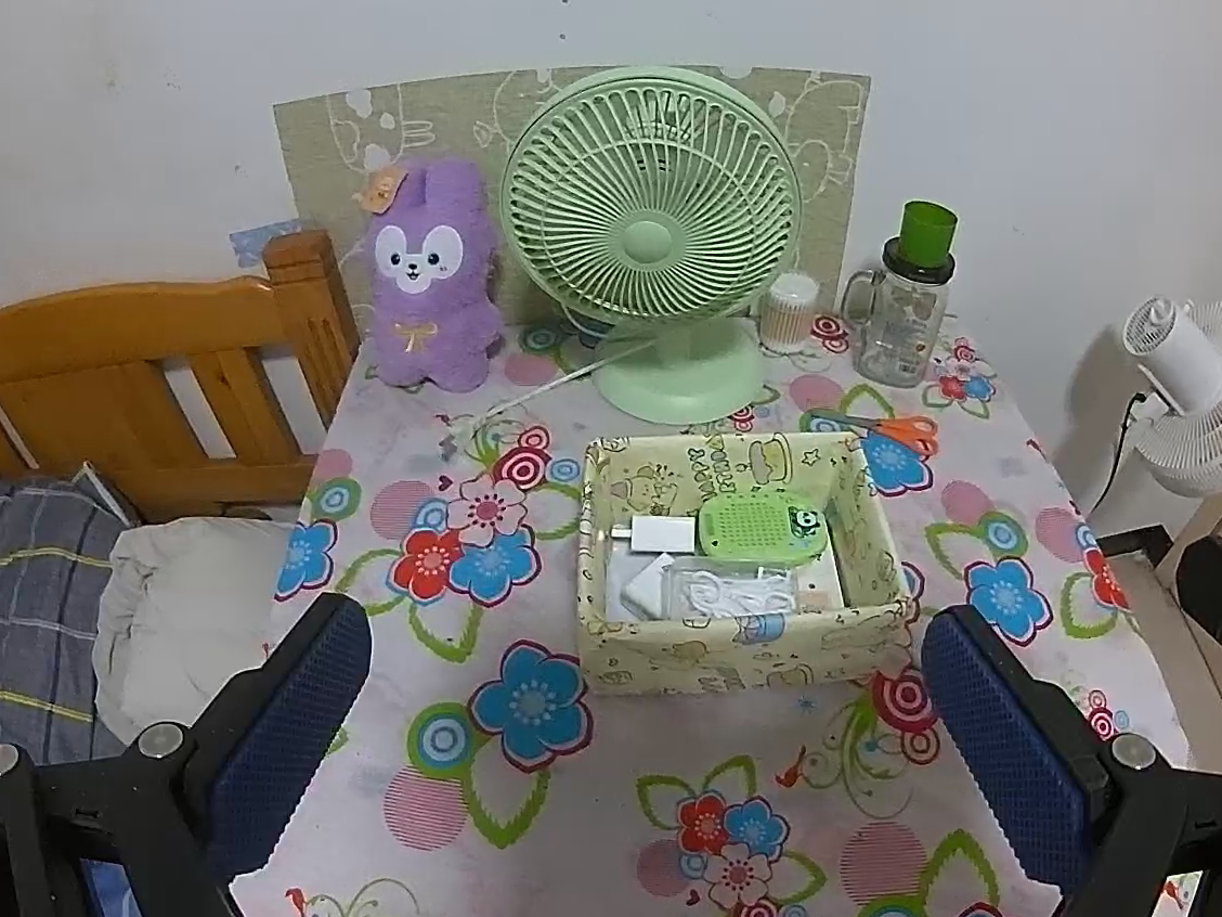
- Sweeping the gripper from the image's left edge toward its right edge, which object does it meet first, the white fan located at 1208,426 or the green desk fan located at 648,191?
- The green desk fan.
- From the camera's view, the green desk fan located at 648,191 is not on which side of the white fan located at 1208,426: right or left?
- Right.
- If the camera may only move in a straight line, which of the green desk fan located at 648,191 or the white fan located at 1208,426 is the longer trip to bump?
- The white fan.
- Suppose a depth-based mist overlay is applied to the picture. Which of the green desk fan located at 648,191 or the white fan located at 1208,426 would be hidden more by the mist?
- The white fan.
